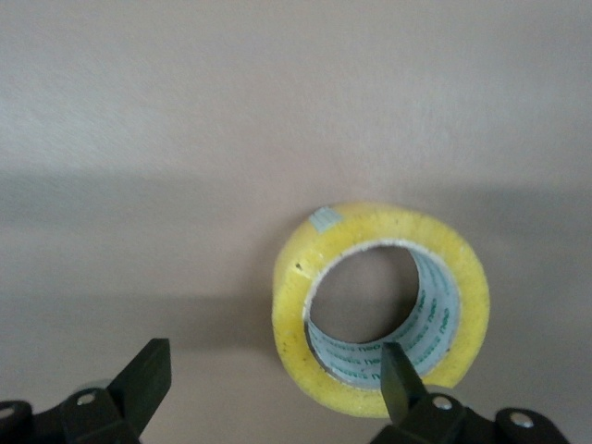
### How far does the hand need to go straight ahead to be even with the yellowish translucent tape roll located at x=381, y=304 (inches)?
Roughly 2.4 in ahead of the tips.

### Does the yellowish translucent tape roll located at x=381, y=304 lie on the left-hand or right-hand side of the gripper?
Right, as far as I can tell.

